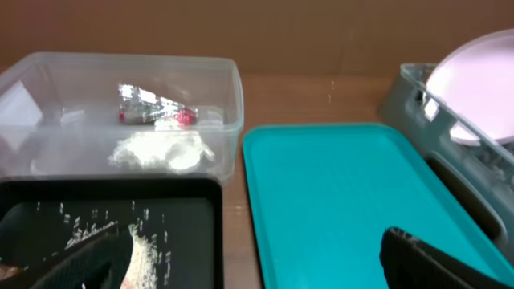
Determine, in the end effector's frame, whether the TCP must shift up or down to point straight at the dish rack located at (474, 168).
down
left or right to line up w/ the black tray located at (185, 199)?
left
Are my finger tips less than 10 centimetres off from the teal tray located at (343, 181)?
no
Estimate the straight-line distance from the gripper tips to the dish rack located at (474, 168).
42.5 centimetres
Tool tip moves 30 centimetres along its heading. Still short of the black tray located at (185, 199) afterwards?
no
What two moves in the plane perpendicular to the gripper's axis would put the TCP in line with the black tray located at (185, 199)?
9.7 centimetres to the left, 14.6 centimetres down
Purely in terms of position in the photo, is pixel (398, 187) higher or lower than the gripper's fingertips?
higher
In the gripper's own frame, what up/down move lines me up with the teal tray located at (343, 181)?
15.6 centimetres down
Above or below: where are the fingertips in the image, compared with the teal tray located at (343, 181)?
below
